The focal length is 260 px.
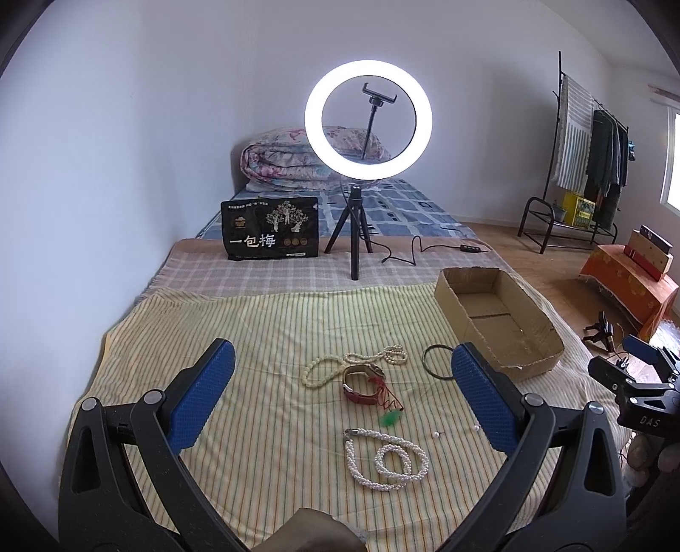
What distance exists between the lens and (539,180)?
1.783m

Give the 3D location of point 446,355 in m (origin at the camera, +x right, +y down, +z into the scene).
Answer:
(0.170, 0.141, 0.383)

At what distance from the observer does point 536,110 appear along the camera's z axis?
4.721 ft

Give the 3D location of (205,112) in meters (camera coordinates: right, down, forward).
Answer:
(-0.483, -0.553, 0.719)

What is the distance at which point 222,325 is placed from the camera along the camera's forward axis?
41.1 cm

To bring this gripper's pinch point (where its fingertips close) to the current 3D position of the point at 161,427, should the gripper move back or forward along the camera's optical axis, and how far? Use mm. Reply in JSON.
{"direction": "back", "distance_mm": 77}

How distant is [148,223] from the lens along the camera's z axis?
49.1 cm

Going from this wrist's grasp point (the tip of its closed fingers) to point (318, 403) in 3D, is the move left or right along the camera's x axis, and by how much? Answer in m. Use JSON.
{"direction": "left", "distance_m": 0.029}

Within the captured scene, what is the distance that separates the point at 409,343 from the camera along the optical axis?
16.07 inches

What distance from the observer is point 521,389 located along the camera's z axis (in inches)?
12.21

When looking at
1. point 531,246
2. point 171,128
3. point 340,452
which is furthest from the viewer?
point 531,246

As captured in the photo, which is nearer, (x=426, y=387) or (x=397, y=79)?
(x=426, y=387)

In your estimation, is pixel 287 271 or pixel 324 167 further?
pixel 324 167

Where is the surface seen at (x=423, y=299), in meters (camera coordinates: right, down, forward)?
(0.165, 0.063, 0.510)

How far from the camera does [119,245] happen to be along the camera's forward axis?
382 mm

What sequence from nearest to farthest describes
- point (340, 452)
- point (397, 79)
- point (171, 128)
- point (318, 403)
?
point (340, 452)
point (318, 403)
point (397, 79)
point (171, 128)

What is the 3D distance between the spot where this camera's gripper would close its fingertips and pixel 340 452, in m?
0.215

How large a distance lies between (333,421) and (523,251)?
188.3 centimetres

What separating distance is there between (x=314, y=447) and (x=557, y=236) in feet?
8.826

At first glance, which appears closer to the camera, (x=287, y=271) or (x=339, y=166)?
(x=339, y=166)

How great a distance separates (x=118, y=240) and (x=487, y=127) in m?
2.207

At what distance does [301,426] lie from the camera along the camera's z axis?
0.277 meters

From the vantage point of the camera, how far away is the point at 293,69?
1.303m

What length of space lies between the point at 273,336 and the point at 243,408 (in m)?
0.138

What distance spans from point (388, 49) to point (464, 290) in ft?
5.475

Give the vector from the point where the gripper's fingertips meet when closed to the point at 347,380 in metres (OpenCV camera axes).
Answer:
(0.010, 0.121, 0.211)

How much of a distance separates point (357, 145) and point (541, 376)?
115.8 cm
